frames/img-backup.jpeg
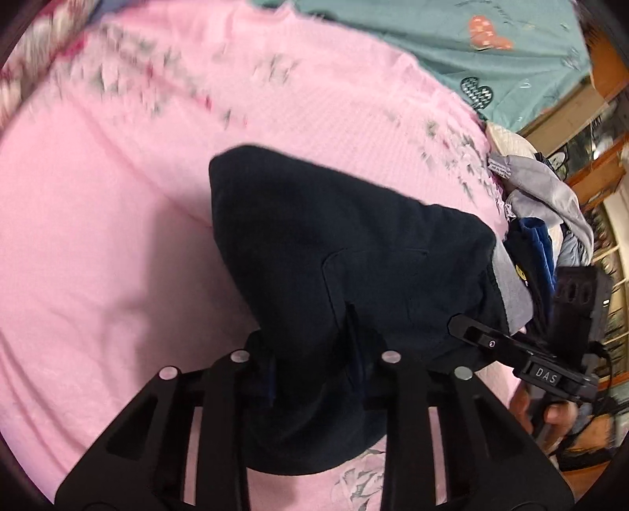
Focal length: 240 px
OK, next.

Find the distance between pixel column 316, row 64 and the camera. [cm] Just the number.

25.5

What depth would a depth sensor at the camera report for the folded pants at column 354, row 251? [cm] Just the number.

13.0

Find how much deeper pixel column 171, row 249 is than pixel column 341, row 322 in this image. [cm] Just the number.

2.8

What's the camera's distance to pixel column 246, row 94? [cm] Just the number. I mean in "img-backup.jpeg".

20.0

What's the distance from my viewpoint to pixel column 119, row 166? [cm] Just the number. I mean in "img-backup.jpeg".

13.3

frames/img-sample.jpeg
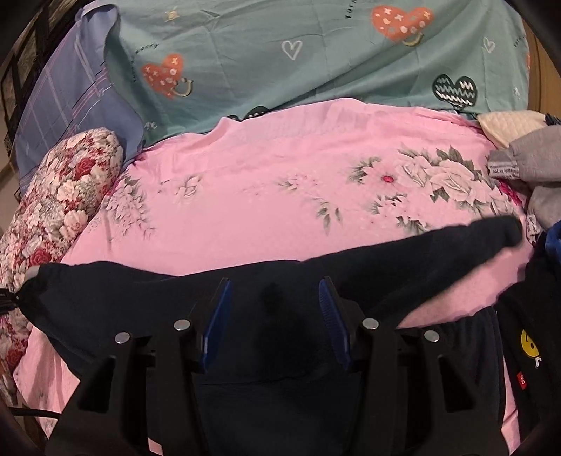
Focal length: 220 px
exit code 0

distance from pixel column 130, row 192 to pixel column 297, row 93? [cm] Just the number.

43.4

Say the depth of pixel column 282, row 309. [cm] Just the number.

16.8

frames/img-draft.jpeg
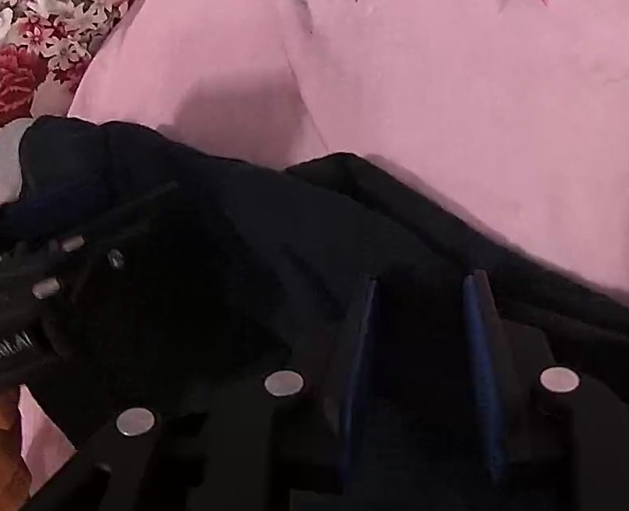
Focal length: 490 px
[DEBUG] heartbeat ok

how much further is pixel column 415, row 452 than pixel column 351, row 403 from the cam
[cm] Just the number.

5.0

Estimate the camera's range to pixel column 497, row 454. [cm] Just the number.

6.7

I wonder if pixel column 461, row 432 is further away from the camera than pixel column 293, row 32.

No

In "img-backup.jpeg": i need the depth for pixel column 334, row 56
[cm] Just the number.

27.7

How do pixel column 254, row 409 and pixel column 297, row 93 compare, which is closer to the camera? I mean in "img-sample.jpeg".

pixel column 254, row 409

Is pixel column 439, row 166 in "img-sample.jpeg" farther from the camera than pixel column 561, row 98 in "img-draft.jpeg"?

Yes

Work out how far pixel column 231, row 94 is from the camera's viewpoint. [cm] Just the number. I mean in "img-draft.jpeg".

23.3

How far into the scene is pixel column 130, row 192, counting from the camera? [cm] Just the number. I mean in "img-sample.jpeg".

39.4

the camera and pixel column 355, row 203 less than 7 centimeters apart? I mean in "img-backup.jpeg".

No

